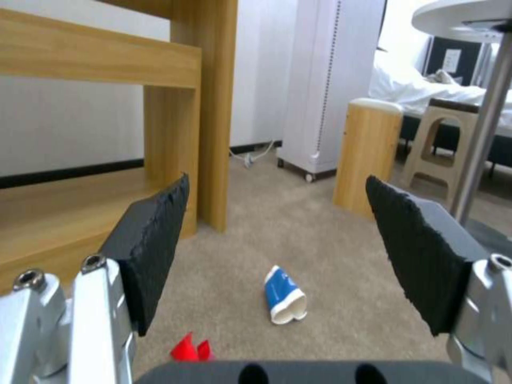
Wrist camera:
estimated width of the blue-white cup located at [284, 295] (cm): 9.5
the blue-white cup located at [284, 295] distance from viewpoint (cm): 64.0
